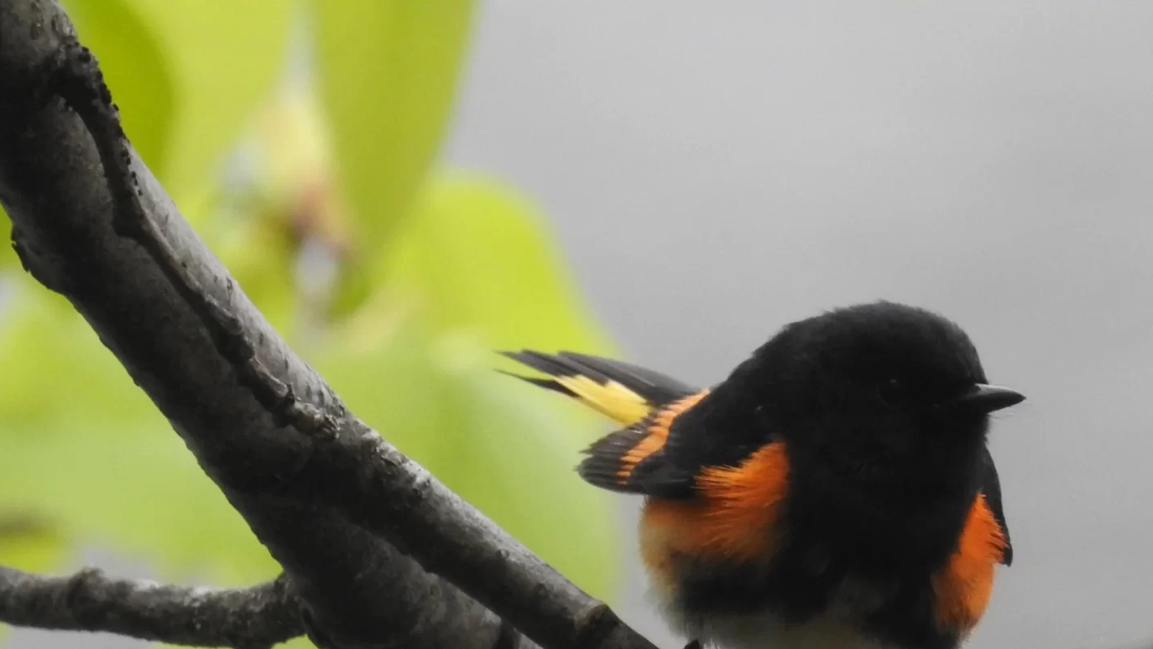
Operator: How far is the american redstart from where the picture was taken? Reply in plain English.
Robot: It's 41.5 centimeters away.
